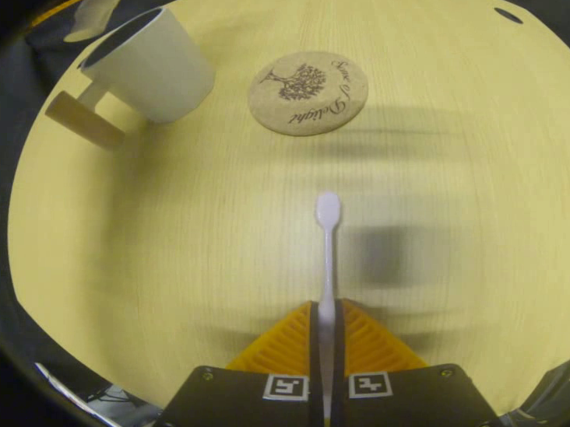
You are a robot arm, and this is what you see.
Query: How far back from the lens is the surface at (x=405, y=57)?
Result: 6.7 inches.
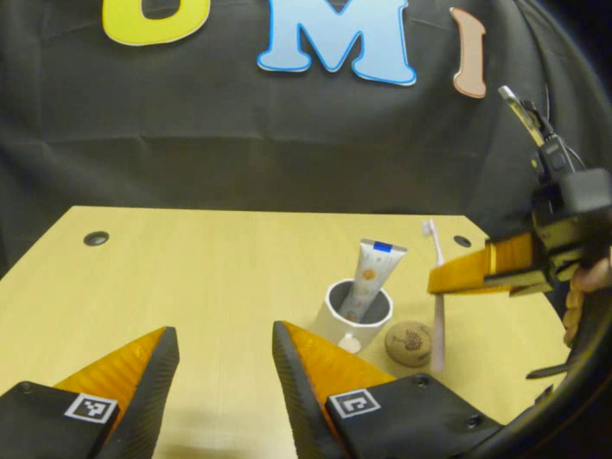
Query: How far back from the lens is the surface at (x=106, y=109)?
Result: 19.6 inches.
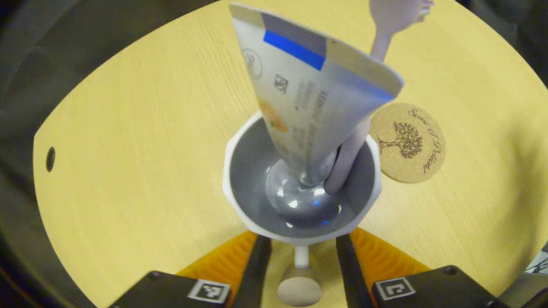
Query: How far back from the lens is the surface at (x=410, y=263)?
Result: 3.2 inches.
